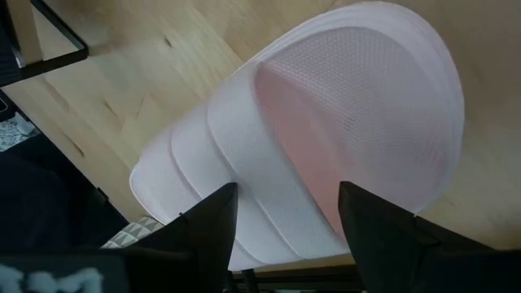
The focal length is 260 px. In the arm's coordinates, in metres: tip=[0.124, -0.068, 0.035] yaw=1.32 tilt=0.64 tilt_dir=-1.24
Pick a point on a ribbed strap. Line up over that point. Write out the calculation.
Ribbed strap: at (203, 176)
Going straight down, the gripper lands at: (290, 187)
Gap right in the picture ≈ -0.040 m
Gap up in the picture ≈ -0.006 m, ignoring height (the point only appears above the landing spot because of the viewpoint)
Picture right, in the arm's axes = (cos(yaw), sin(yaw)) = (cos(1.32), sin(1.32)) = (0.248, 0.969)
Picture up, in the arm's axes = (-sin(yaw), cos(yaw)) = (-0.969, 0.248)
Move = gap right × picture right + gap up × picture up = -0.040 × (0.248, 0.969) + (-0.006) × (-0.969, 0.248) = (-0.004, -0.040) m
New position = tip + move = (0.124, -0.068) + (-0.004, -0.040) = (0.120, -0.108) m
Distance to move = √((-0.004)² + (-0.040)²) = 0.040 m
Lined up before moving (within 0.02 m)? 0.040 ≥ 0.02, so no
